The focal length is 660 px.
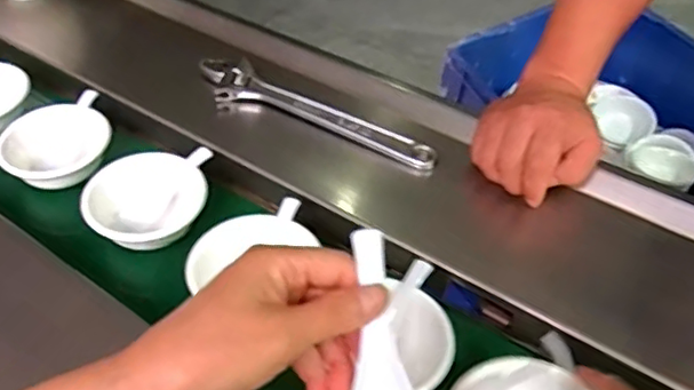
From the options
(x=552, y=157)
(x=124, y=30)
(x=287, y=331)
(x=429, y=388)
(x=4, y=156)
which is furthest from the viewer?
(x=124, y=30)

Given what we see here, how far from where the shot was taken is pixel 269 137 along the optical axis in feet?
2.430

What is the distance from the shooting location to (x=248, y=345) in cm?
27.8

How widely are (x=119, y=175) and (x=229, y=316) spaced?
15.94 inches

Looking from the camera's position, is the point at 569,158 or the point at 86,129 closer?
the point at 569,158

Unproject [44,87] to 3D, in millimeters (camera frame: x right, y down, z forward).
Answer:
(-391, -139, 831)

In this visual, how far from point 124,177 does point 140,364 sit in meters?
0.397

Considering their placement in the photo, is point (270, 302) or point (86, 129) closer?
point (270, 302)

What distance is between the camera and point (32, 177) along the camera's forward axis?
64.1 cm

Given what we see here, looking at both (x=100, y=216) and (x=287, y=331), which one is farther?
(x=100, y=216)

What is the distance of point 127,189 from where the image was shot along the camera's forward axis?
2.087ft

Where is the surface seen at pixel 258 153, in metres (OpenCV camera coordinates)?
(-0.101, -0.046, 0.748)

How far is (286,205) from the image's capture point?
0.594m

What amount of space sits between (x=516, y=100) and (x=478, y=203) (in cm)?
10.1

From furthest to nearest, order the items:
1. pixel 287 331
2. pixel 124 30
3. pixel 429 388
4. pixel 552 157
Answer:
pixel 124 30, pixel 552 157, pixel 429 388, pixel 287 331

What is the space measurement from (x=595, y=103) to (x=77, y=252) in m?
1.001

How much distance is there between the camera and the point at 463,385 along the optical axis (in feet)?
1.569

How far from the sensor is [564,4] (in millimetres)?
652

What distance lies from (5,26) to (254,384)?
833mm

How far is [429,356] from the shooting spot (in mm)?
502

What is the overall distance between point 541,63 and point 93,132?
1.517 ft

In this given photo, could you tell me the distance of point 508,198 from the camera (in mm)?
638

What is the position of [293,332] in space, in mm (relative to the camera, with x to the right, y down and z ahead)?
(-24, 60, 286)
